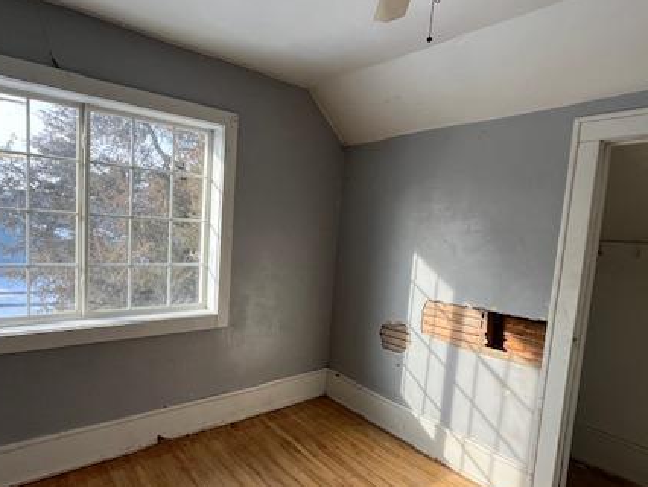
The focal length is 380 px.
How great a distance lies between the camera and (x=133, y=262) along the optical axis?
224 cm

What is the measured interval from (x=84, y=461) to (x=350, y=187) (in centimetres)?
252

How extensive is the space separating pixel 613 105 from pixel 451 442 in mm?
1987

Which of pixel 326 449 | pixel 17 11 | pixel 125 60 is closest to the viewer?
pixel 17 11

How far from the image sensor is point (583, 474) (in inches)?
97.2

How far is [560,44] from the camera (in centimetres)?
184

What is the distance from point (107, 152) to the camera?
6.94ft

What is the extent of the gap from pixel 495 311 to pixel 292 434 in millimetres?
1525

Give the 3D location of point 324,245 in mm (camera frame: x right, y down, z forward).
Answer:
(-10, 29, 3119)

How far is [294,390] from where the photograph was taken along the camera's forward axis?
3004 millimetres

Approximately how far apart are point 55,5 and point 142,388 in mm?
2079

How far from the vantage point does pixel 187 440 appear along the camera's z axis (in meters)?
2.35

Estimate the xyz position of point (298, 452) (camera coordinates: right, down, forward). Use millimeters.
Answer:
(-167, 1319, 2342)

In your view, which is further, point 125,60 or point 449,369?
point 449,369

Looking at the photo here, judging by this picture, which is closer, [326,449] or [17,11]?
[17,11]

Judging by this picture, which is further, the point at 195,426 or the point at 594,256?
the point at 195,426

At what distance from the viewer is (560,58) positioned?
189 centimetres

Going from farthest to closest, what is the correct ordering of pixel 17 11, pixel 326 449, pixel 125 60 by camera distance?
pixel 326 449
pixel 125 60
pixel 17 11

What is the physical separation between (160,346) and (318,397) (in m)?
1.46

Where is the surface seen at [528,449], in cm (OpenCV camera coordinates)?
(106, 109, 205)

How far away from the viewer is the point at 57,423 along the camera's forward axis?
74.9 inches

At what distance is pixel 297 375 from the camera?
303 centimetres

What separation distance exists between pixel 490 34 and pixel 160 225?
2058 mm
